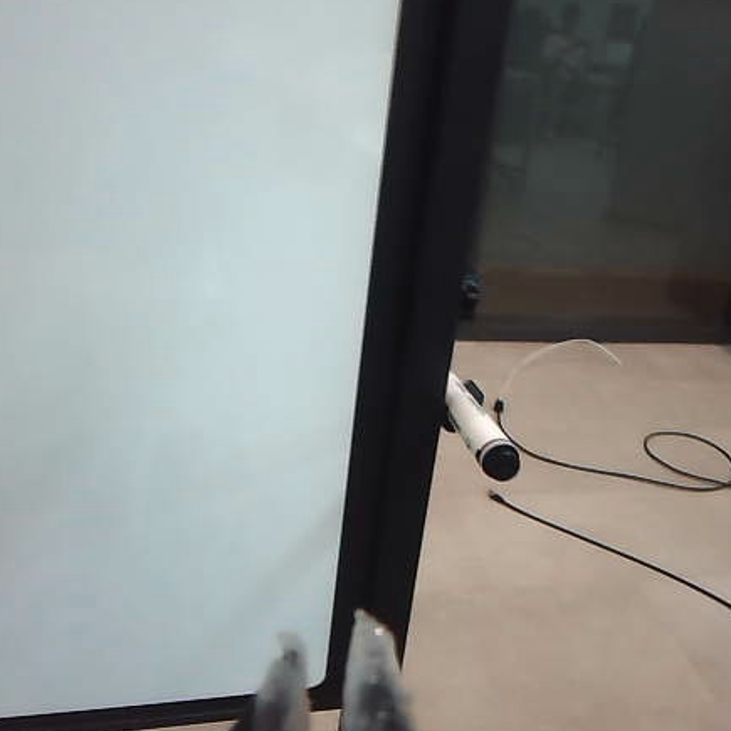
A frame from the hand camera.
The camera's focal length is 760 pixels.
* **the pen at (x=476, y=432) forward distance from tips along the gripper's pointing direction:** 18.1 cm
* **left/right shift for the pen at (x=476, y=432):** 3.5 cm to the right
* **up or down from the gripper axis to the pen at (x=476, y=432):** down
